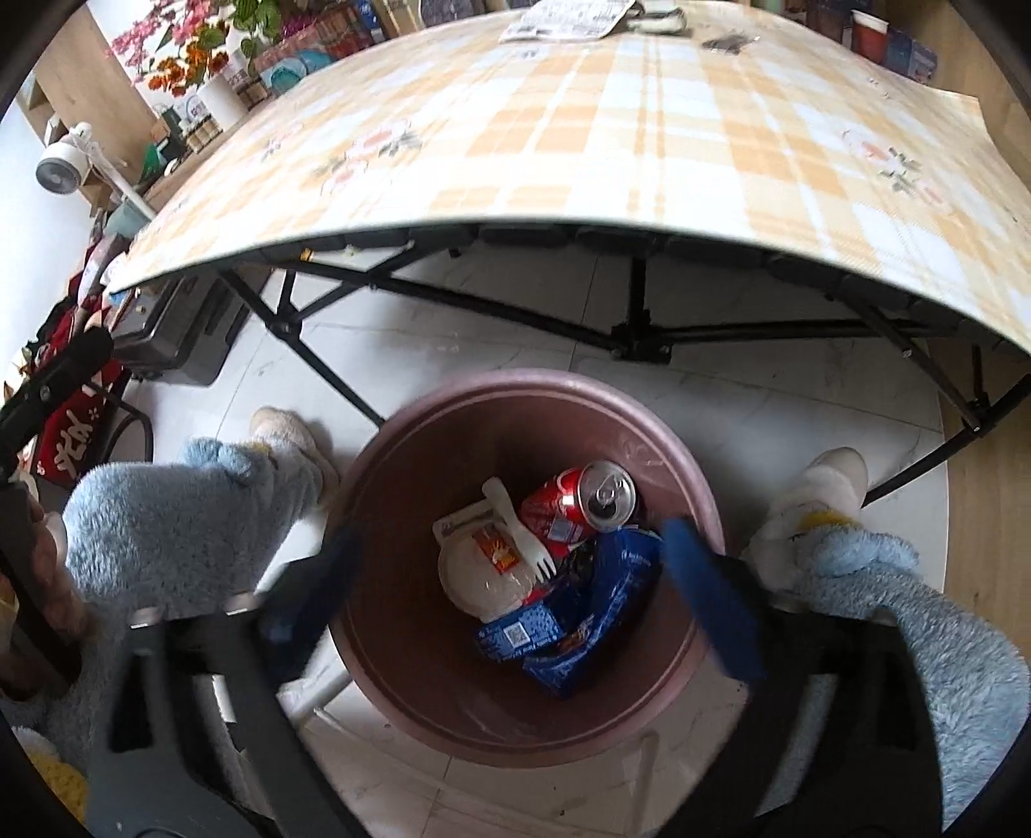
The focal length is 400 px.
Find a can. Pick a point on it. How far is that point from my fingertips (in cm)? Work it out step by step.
Where the fingertips would meet: at (519, 522), depth ≈ 12.9 cm
Can: at (588, 499), depth ≈ 29.2 cm
Forward = object depth - fingertip depth = 29.2 - 12.9 = 16.3 cm
Right of the fingertips ≈ 5.4 cm
Down from the fingertips ≈ 2.8 cm
Total distance = √(forward² + right² + down²) = √(16.3² + 5.4² + 2.8²) = 17.4 cm
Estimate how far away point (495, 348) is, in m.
0.705
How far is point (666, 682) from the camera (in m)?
0.170
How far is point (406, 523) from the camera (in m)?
0.327
